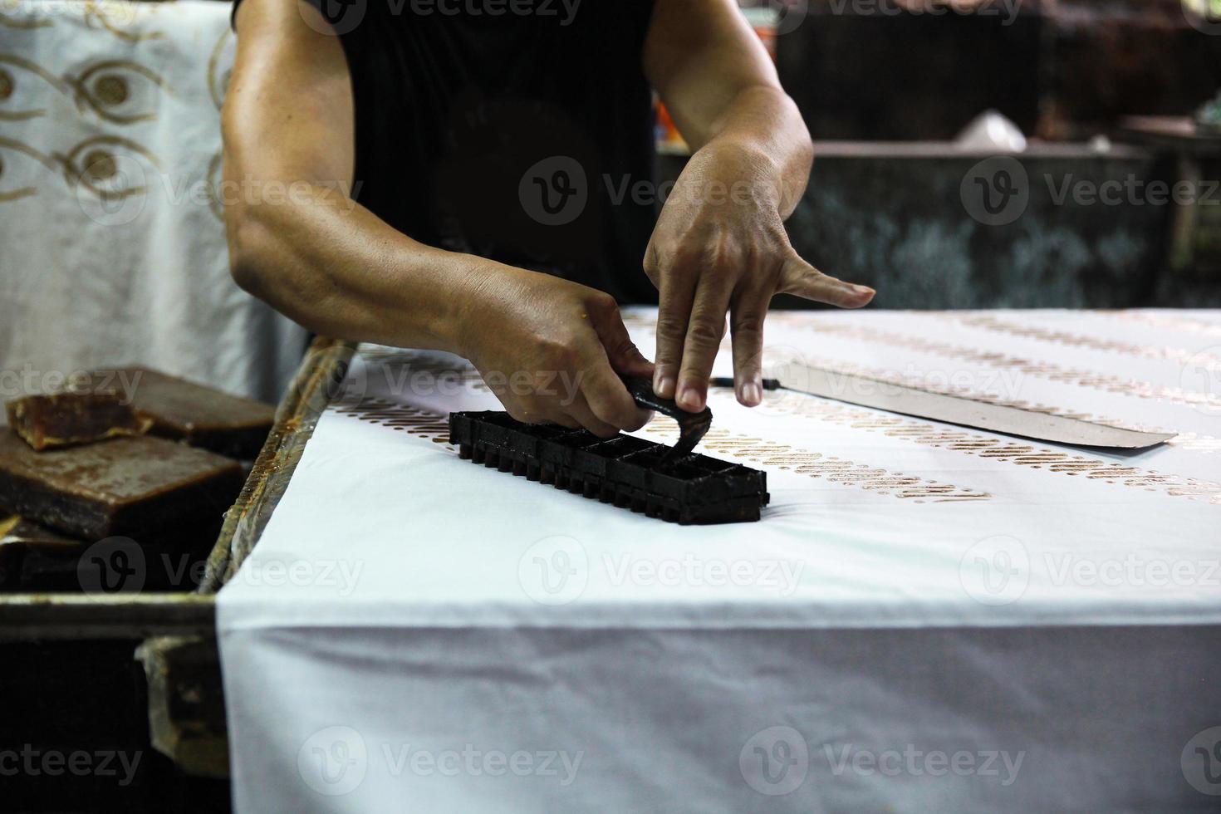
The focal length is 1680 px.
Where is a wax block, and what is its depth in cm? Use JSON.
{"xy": [197, 411], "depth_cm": 177.3}
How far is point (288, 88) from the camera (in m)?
1.636
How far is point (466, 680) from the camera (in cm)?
108.6
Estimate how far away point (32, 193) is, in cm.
237.3
